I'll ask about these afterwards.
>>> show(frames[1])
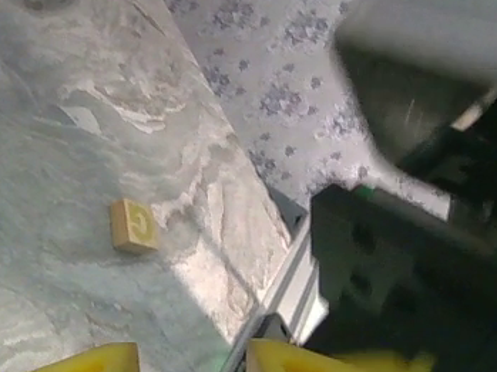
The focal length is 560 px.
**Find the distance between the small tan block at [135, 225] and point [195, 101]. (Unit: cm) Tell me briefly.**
Point [195, 101] lies at a distance from the small tan block at [135, 225] of about 21.9 cm.

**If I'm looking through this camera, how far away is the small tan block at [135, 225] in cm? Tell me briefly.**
The small tan block at [135, 225] sits 34.7 cm from the camera.

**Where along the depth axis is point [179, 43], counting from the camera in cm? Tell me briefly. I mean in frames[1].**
In camera coordinates, point [179, 43] has a depth of 55.7 cm.

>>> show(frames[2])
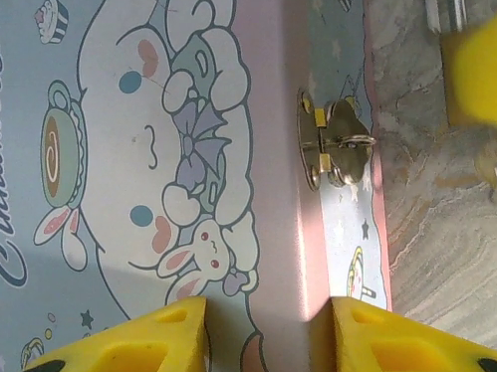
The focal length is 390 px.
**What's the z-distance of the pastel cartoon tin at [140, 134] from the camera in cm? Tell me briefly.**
The range from the camera to the pastel cartoon tin at [140, 134] is 10.1 cm.

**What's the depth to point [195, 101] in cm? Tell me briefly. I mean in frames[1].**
Point [195, 101] is at a depth of 53.8 cm.

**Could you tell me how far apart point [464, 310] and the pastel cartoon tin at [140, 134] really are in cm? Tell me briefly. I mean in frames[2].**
Between point [464, 310] and the pastel cartoon tin at [140, 134], the distance is 11.7 cm.

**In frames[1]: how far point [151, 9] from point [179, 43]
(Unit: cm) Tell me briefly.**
Straight-line distance, point [151, 9] to point [179, 43]: 4.6 cm.

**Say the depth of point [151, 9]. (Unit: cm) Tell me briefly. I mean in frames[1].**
The estimated depth of point [151, 9] from the camera is 53.0 cm.

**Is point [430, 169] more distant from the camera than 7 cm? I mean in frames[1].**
yes

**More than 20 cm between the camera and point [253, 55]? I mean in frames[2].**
no

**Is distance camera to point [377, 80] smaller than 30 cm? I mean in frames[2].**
yes

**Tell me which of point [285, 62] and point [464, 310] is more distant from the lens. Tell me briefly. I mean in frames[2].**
Ranking point [285, 62] and point [464, 310] by depth, the farther comes out as point [464, 310].

